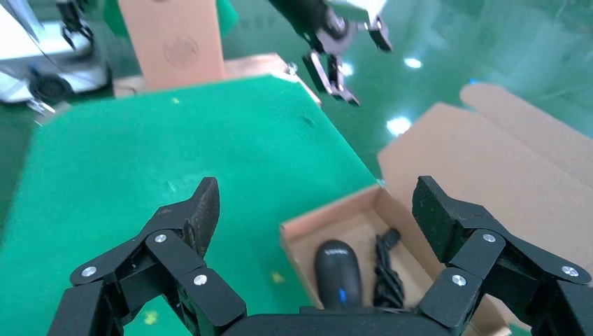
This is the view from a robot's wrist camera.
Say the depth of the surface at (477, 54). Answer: around 2.32 metres
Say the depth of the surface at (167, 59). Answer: around 1.42 metres
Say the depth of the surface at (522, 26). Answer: around 2.61 metres
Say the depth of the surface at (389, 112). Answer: around 1.75 metres
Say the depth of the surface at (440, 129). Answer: around 0.42 metres
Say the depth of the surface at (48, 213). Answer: around 0.46 metres
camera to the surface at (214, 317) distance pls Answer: around 0.07 metres
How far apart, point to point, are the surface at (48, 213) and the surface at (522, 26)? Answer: around 3.42 metres
